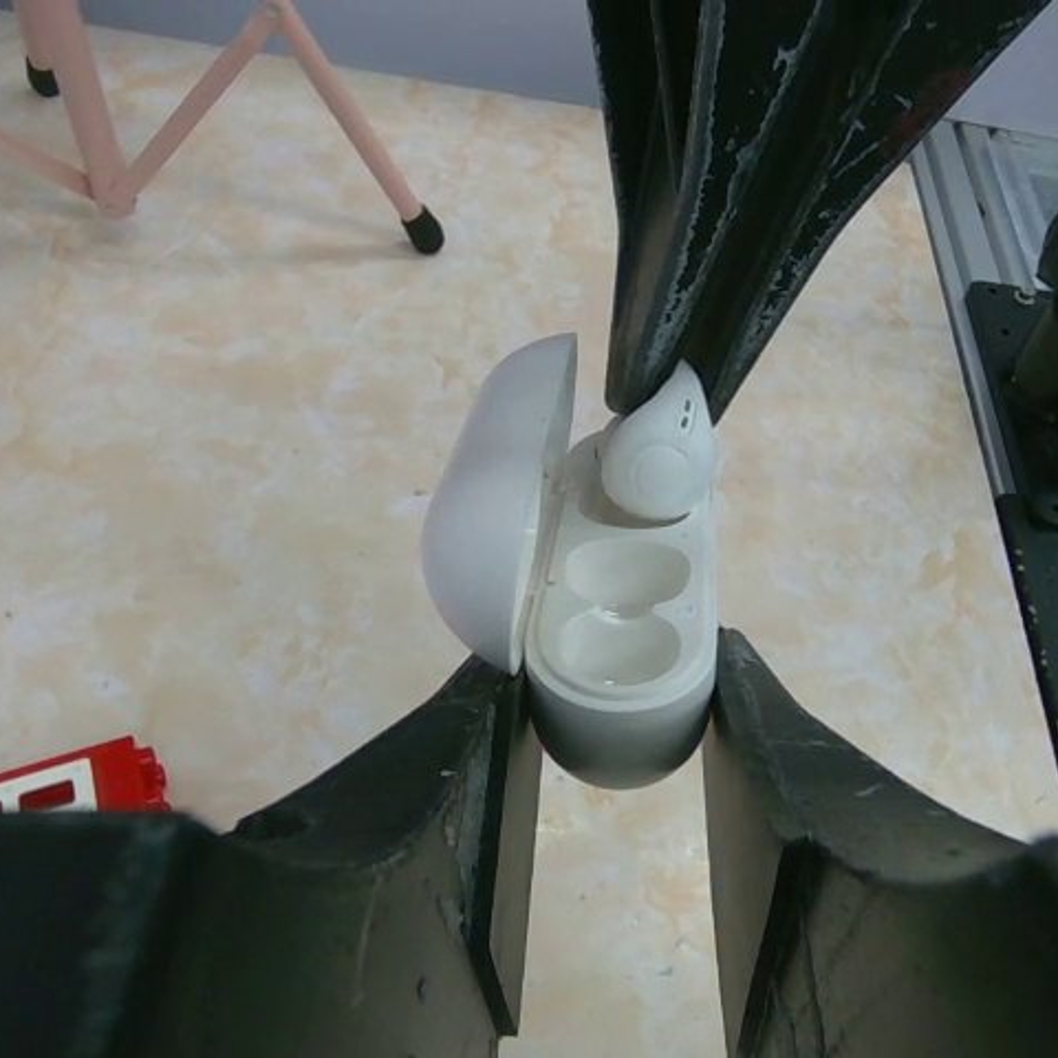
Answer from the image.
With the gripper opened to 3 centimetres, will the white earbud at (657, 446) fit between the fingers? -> Yes.
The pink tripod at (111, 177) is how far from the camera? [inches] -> 19.8 inches.
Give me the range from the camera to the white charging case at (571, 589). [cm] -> 12.3 centimetres.
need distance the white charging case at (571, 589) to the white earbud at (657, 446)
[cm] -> 2.5 centimetres.
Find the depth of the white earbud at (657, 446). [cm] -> 13.4 centimetres.
